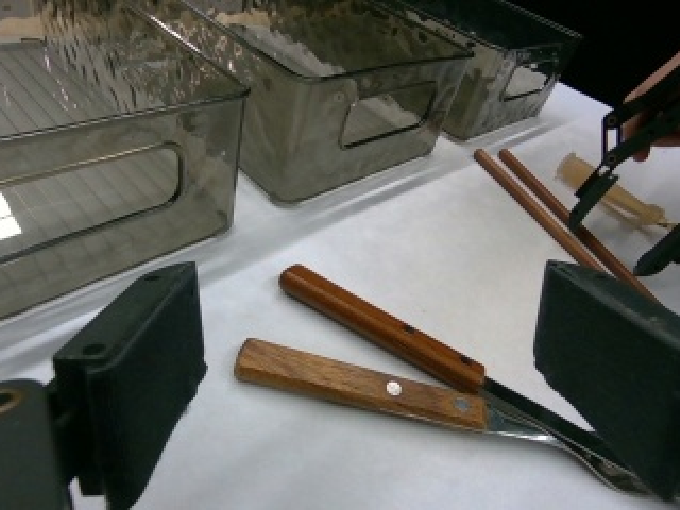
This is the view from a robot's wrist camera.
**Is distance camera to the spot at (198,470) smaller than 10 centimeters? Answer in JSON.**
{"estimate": false}

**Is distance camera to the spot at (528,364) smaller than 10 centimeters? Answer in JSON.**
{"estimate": false}

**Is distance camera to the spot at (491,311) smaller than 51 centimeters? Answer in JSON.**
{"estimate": true}

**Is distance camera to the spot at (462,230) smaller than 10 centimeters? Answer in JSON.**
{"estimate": false}

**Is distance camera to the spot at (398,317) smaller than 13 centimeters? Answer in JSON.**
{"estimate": false}

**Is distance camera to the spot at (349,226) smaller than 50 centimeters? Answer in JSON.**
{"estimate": true}

